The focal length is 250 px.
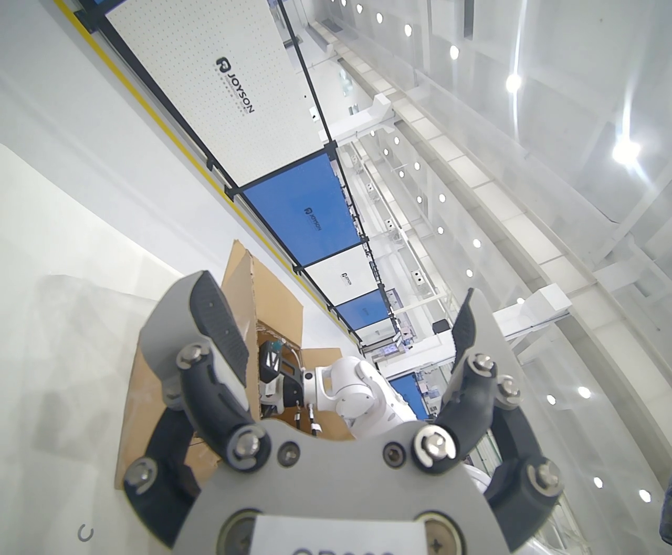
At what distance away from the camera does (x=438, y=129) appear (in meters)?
6.89

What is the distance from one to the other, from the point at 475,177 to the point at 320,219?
5.04m

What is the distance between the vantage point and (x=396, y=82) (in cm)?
739.4

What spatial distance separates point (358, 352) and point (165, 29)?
612.9 centimetres

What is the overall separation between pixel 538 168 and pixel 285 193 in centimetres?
533.1

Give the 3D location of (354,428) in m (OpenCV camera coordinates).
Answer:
(0.022, 0.293, 0.481)

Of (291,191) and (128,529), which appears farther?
(291,191)

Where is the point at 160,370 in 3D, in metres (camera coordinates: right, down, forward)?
(-0.060, 0.030, 0.079)

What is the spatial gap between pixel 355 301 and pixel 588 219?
465.0cm

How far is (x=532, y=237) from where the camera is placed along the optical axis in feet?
17.63

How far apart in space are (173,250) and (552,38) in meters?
6.25

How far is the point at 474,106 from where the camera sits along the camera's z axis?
567.9cm

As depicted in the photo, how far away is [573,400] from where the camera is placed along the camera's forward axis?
5184mm

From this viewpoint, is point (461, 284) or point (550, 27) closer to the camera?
point (550, 27)

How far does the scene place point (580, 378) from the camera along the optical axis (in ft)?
16.16

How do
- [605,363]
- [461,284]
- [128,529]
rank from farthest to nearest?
[461,284] > [605,363] > [128,529]

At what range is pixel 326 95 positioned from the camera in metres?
7.22

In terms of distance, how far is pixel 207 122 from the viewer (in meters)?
2.01

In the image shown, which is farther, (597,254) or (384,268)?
(384,268)

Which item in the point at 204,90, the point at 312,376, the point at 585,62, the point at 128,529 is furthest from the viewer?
the point at 585,62

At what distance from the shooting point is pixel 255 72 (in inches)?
72.38

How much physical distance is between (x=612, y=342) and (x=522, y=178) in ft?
12.14

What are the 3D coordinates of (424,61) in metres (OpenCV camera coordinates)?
(2.101, -5.566, 6.156)
